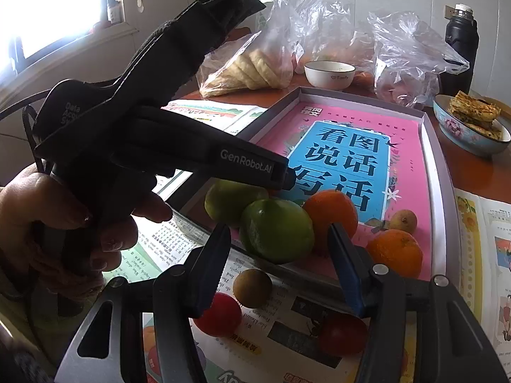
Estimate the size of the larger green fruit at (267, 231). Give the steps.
Physical span ≈ 4.5 cm
Edge pixels: (239, 231), (313, 231)
Span in the image = 313 - 239 = 74 px
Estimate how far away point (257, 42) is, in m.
0.395
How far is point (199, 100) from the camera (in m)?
0.457
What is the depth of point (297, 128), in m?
0.303
